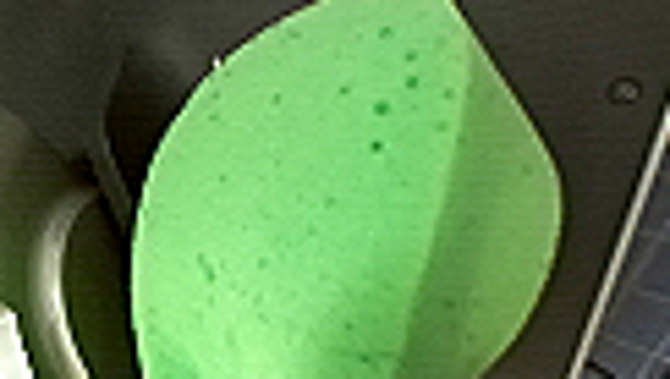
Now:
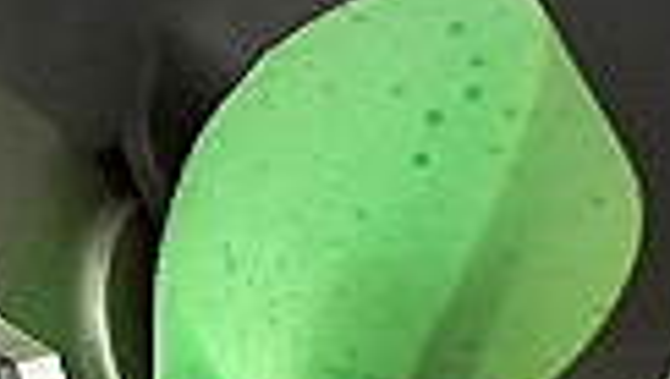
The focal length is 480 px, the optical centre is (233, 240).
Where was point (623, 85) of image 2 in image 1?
[523, 67]
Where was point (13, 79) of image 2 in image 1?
[1, 89]
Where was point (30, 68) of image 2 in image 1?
[15, 78]
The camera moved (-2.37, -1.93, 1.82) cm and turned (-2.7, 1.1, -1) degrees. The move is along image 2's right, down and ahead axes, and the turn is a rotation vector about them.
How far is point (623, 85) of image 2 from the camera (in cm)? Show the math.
In image 1: (523, 67)
Lens distortion: small
Corrected for the turn = (523, 67) rotated by (2.7, -1.1, 1) degrees = (519, 48)
Parallax in x = 519 − 623 = -104 px
Pixels from centre = 519 − 233 = 286 px
Depth = (focal length × move right − pixels from centre × move ahead) ÷ parallax = (480 × (-2.37) − 286 × 1.82) ÷ (-104) = (-1137.6 − 520.52) ÷ (-104) = -1658.12 ÷ (-104) = 15.9 cm
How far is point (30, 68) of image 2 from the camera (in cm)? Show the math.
In image 1: (15, 78)
Lens distortion: small
Corrected for the turn = (15, 78) rotated by (2.7, -1.1, 1) degrees = (3, 47)
Parallax in x = 3 − 30 = -27 px
Pixels from centre = 3 − 233 = -230 px
Depth = (focal length × move right − pixels from centre × move ahead) ÷ parallax = (480 × (-2.37) − (-230) × 1.82) ÷ (-27) = (-1137.6 − (-418.6)) ÷ (-27) = -719 ÷ (-27) = 26.6 cm
